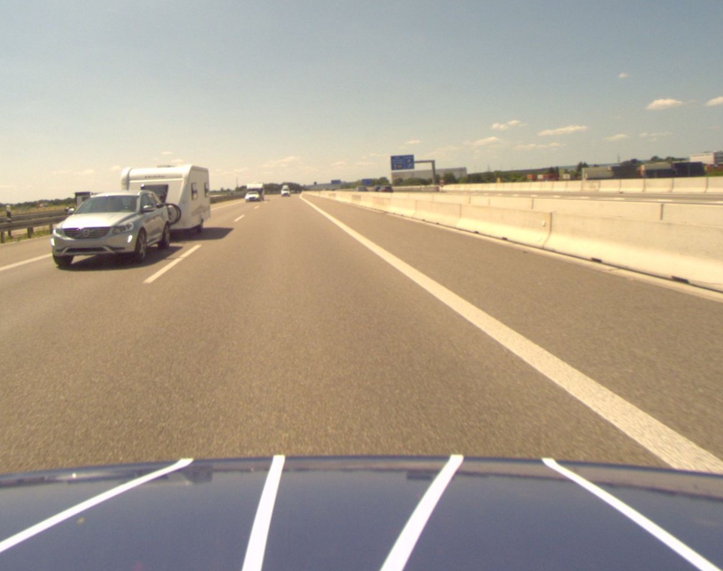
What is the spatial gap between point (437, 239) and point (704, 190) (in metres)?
33.2

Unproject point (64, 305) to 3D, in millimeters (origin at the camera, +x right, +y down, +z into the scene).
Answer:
(-4550, 337, 7575)

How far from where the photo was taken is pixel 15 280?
9.92 m

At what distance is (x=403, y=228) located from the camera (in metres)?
19.2

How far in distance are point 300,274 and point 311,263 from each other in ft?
4.23

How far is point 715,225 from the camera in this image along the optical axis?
10905 mm

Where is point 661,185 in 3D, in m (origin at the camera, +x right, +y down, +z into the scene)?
(23.21, -8.28, 45.07)

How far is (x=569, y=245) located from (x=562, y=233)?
40cm

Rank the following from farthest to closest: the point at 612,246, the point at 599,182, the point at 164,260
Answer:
the point at 599,182 → the point at 164,260 → the point at 612,246

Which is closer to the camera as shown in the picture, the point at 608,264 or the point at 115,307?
the point at 115,307

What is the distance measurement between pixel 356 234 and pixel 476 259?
6694mm

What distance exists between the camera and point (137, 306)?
24.5ft

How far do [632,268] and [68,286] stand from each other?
966 centimetres

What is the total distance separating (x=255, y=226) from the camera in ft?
74.1

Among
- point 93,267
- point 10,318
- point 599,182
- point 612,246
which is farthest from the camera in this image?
point 599,182

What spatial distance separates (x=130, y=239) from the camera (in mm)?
10627

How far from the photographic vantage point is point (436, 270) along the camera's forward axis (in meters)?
10.3

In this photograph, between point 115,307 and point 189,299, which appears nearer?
point 115,307

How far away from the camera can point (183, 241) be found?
16717mm

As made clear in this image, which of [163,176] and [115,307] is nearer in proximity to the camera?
[115,307]

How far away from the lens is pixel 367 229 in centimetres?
1959

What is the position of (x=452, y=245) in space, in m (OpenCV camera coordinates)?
(2.22, -1.11, 14.18)

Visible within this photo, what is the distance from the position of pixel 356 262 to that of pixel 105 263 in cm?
605
